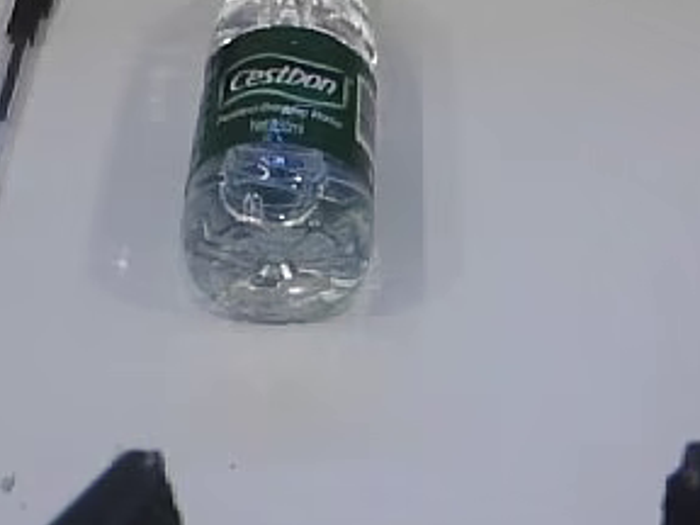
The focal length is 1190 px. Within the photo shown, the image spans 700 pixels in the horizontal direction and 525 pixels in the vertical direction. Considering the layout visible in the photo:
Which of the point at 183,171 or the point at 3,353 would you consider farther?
the point at 183,171

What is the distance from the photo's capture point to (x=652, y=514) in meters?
0.353

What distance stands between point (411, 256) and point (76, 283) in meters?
0.114

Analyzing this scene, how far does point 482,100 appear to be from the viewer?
458 mm

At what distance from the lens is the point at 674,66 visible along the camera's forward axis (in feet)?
1.535

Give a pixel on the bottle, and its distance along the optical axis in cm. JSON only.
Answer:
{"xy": [290, 120], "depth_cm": 37.3}

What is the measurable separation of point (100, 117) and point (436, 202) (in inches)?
5.19

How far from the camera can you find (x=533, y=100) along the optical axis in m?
0.457

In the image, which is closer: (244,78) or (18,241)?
(244,78)

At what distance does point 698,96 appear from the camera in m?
0.457

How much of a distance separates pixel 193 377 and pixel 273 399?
0.027 metres

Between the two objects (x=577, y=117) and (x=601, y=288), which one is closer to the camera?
(x=601, y=288)

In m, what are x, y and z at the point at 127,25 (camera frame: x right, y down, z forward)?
(-0.089, -0.096, 0.486)

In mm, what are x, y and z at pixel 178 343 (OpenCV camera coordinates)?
(-56, 26, 394)

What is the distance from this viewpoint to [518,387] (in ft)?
1.249

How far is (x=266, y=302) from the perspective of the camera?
38.6 centimetres

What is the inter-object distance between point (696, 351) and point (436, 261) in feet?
0.303

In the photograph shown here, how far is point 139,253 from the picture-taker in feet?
1.366
